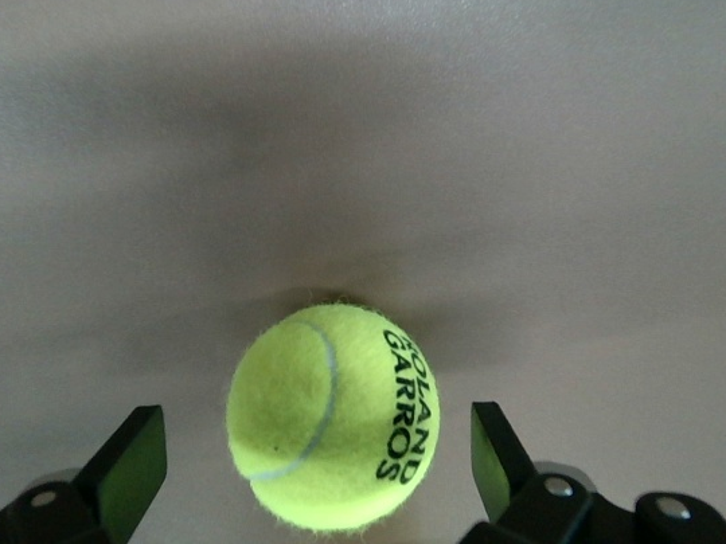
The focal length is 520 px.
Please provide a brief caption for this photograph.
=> Tennis ball between gripper fingers
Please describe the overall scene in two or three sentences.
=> A yellow-green tennis ball with black lettering rests on a plain grey surface. Two black gripper fingers with green-tinted inner faces extend into view from the lower left and lower right, one on each side of the ball. Soft shadows fall across the surface behind the ball.
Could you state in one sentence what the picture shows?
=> The picture shows a yellow-green tennis ball on a plain grey surface, positioned between the two black fingers of a gripper.
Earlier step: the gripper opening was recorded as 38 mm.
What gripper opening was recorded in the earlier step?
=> The recorded gripper opening was 38 mm.
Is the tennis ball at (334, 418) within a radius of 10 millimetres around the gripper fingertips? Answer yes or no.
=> No
